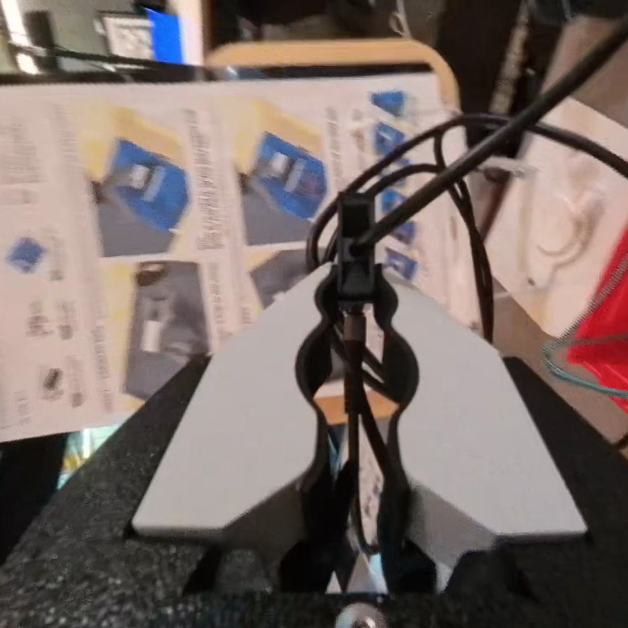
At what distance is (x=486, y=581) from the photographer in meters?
0.056

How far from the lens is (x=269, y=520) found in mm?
68

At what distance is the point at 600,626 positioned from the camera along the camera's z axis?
50 mm

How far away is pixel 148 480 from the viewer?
2.86 inches

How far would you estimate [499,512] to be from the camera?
0.208 ft

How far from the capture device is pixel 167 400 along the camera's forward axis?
0.287 ft

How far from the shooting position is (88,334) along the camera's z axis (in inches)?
15.84

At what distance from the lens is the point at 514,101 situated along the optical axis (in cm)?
55.3

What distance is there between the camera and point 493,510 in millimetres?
64
